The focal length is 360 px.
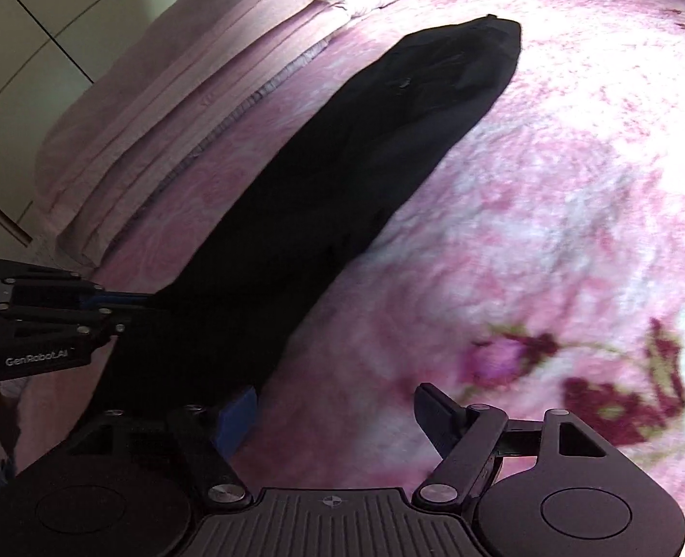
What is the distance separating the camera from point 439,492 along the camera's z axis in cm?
5.6

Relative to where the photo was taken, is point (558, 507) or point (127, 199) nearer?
point (558, 507)

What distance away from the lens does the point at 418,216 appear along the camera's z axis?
28.3 centimetres

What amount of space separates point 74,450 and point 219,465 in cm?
3.7

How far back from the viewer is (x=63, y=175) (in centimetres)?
49.0

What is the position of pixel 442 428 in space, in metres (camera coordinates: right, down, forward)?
(0.030, 0.044, 0.098)

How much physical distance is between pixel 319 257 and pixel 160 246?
11.88 inches

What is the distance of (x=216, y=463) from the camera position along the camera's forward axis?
6.4cm

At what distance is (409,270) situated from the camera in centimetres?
25.7

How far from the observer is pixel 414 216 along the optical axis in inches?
11.24

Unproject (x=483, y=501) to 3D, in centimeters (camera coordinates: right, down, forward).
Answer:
(2.6, 3.9, 5.2)

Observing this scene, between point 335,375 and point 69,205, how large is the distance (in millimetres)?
587

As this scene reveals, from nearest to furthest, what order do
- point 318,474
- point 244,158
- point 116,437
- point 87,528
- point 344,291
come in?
point 87,528 < point 116,437 < point 318,474 < point 344,291 < point 244,158

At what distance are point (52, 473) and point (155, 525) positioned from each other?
2.8 cm

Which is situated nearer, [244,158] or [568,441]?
[568,441]

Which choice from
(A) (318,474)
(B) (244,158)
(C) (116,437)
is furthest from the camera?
(B) (244,158)

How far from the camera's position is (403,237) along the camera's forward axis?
0.907 ft

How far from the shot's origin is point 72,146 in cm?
49.1

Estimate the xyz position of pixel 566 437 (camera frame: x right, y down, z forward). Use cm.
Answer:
(6.0, 4.0, 7.5)

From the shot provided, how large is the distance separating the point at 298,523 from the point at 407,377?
0.563 ft

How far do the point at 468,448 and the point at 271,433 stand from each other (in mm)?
184

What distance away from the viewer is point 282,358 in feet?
0.855

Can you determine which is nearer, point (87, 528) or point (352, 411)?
point (87, 528)
